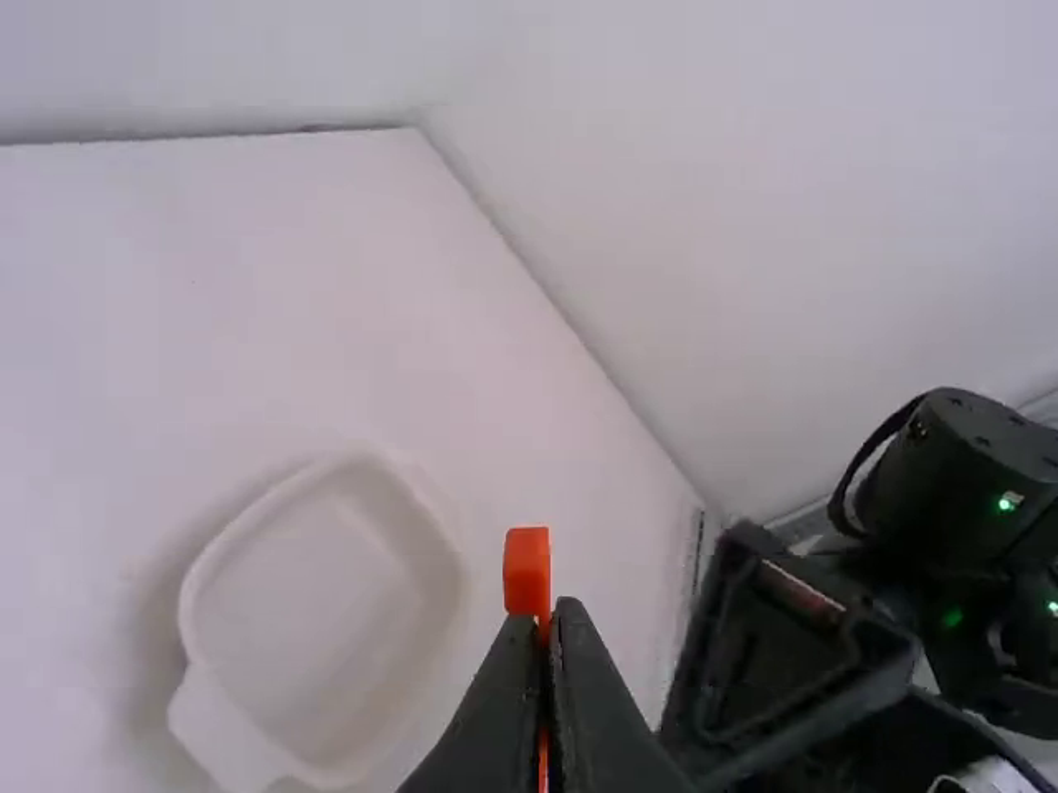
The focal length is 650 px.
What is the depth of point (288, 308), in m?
0.505
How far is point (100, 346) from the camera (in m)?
0.368
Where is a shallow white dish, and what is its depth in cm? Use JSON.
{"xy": [324, 603], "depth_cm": 39.5}
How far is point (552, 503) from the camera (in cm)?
66.0
